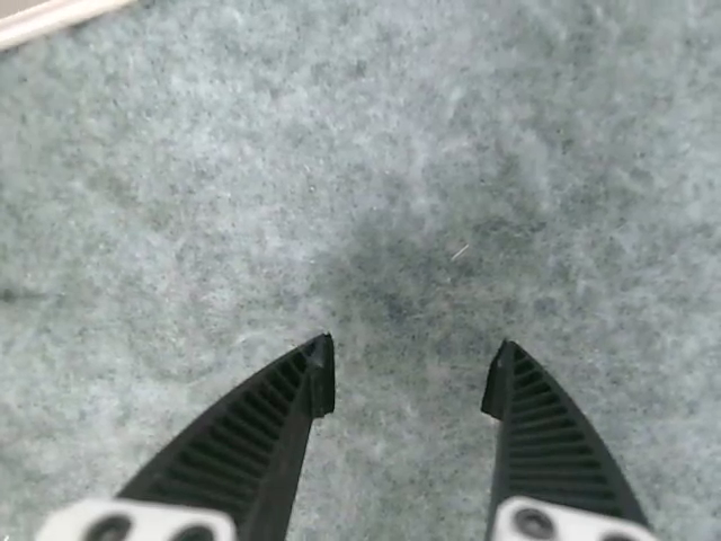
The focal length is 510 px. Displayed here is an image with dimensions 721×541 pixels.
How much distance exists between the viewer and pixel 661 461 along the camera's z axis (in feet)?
0.45

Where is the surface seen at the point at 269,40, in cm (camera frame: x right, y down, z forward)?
(-2.7, -6.2, 13.7)

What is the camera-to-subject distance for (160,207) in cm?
13.9

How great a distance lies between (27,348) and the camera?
0.14 metres

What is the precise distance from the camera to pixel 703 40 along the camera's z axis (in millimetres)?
131

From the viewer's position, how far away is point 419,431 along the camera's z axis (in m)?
0.14

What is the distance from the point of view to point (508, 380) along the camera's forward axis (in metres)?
0.11

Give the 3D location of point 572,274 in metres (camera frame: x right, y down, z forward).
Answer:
(0.053, 0.001, 0.135)

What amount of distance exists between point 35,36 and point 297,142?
0.254ft

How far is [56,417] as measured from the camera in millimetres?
141

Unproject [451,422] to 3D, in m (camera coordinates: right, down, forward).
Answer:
(0.021, 0.041, 0.137)

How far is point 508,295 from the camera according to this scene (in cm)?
13.5

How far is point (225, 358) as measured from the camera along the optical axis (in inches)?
5.48

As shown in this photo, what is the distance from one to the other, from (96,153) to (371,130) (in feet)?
0.25

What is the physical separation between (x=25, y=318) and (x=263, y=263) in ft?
0.22

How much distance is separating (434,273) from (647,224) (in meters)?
0.06

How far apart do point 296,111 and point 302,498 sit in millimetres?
105

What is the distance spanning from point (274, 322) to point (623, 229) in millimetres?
96
